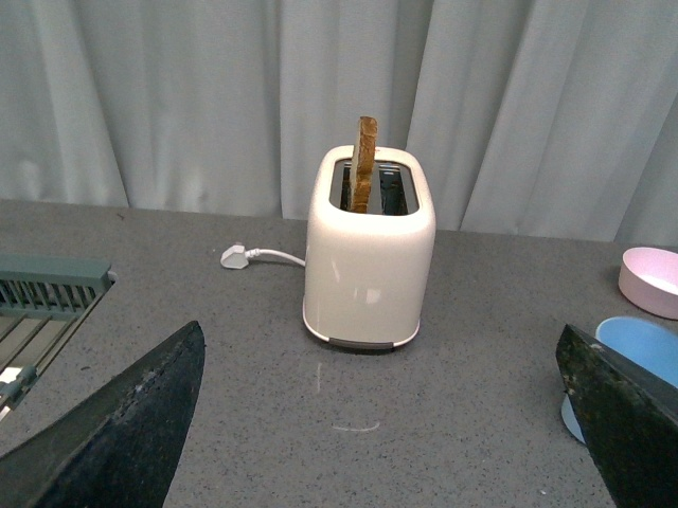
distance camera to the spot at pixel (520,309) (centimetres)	55.6
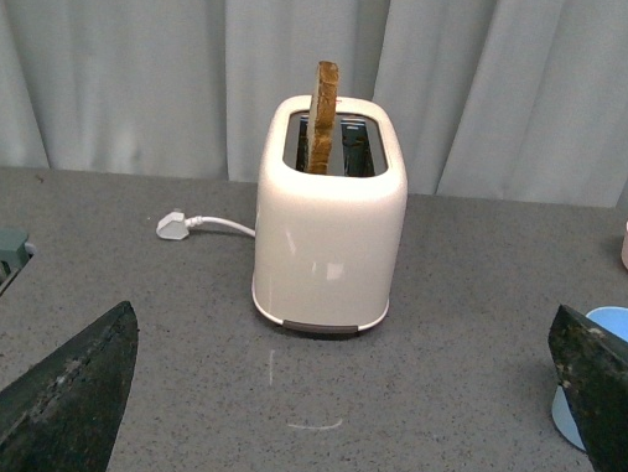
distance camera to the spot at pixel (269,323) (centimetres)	48.9
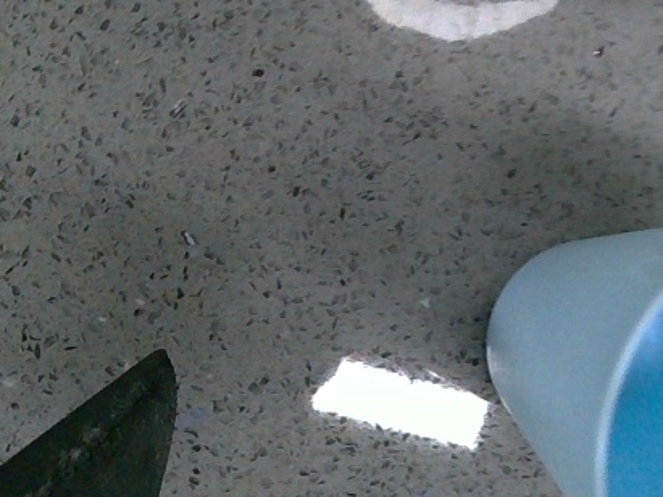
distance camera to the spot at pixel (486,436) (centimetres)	17.8
